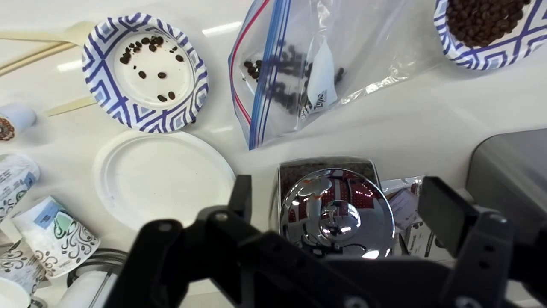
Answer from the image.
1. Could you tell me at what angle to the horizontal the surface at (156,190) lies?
1 degree
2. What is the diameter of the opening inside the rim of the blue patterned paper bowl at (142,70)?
13.6 cm
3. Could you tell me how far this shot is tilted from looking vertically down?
31 degrees
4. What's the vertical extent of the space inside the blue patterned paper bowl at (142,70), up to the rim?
3.6 cm
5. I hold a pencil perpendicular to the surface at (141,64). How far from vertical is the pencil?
1 degree
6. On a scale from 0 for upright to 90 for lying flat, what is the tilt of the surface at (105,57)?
27 degrees
